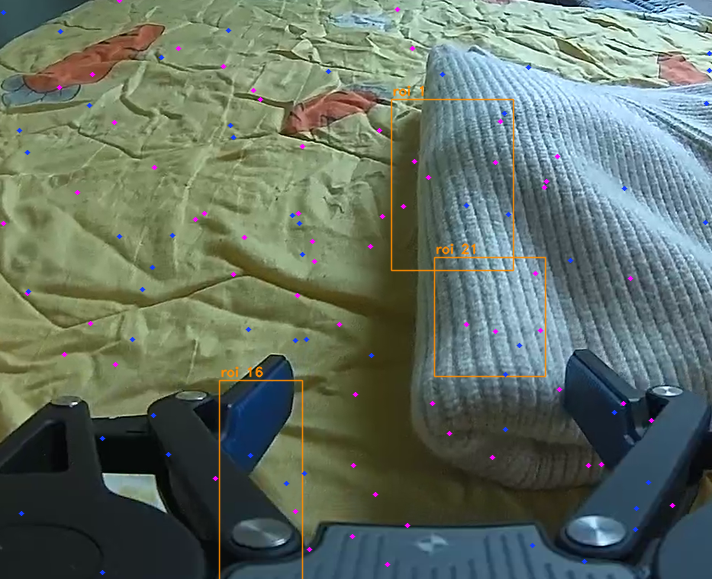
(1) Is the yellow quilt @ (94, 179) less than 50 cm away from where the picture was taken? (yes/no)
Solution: Yes
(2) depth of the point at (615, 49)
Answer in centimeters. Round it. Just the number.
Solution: 56
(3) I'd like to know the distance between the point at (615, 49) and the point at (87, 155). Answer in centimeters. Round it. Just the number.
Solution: 55
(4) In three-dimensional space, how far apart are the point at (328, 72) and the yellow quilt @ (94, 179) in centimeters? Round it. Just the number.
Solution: 22
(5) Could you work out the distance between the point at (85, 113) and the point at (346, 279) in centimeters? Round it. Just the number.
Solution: 28
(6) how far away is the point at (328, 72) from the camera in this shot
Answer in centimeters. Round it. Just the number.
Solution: 45
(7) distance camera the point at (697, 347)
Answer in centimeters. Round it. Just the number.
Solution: 16
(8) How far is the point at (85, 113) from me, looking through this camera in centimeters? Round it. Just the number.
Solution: 40
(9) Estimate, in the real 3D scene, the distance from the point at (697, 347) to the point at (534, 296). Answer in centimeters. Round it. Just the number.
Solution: 6
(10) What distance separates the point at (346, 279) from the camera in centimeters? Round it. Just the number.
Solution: 26
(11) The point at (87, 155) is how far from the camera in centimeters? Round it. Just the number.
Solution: 35
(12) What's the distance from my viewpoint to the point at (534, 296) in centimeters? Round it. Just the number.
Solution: 18
